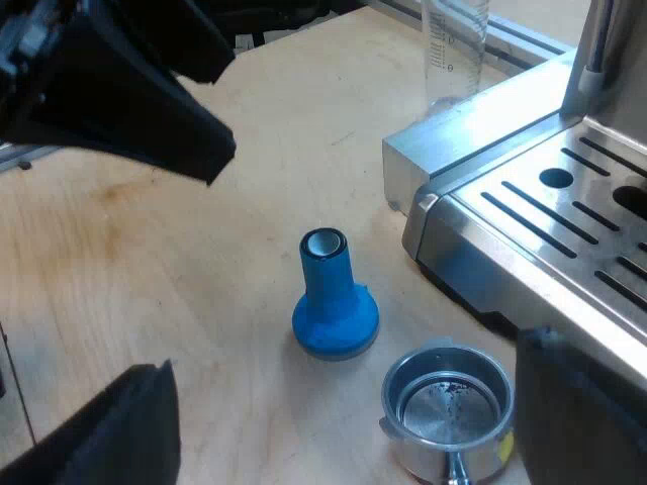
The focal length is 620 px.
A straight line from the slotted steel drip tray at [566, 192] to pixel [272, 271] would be 18.6 centimeters long.
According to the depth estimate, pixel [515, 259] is 31.6 centimeters from the camera.
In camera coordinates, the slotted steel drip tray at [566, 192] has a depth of 34.3 centimeters.
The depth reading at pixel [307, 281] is 33.1 centimeters.
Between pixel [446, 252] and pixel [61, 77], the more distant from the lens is pixel [446, 252].
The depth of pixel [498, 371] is 28.6 centimeters.
